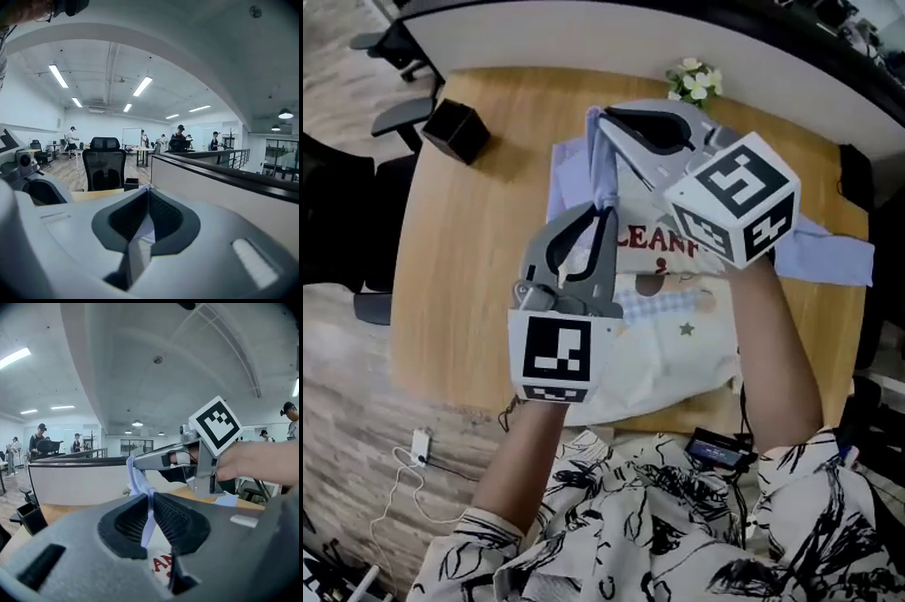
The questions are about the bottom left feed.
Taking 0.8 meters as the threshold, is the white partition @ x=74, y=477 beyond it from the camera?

Nope.

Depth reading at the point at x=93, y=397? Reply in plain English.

It's 1.52 meters away.

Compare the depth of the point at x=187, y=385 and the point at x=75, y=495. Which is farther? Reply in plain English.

Farther: the point at x=187, y=385

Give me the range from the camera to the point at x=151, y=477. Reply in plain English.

Approximately 0.57 meters.

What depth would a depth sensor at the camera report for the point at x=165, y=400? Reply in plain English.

I'd say 4.08 meters.

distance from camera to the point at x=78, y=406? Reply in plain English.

It's 3.61 meters away.

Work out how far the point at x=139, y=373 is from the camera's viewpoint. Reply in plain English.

About 2.37 meters.

